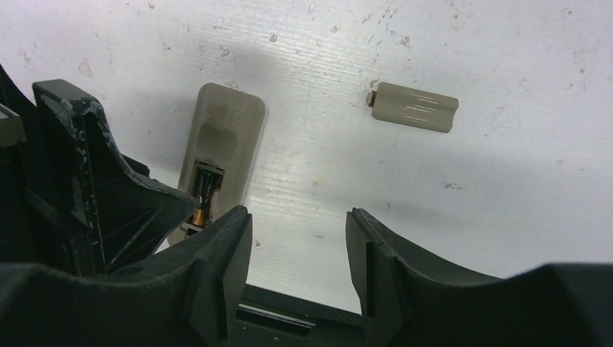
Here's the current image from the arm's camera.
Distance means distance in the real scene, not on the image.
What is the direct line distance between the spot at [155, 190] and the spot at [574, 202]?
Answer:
Roughly 26.9 cm.
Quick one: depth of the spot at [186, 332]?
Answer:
Roughly 6.9 cm.
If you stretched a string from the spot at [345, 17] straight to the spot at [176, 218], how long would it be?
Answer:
Roughly 17.2 cm.
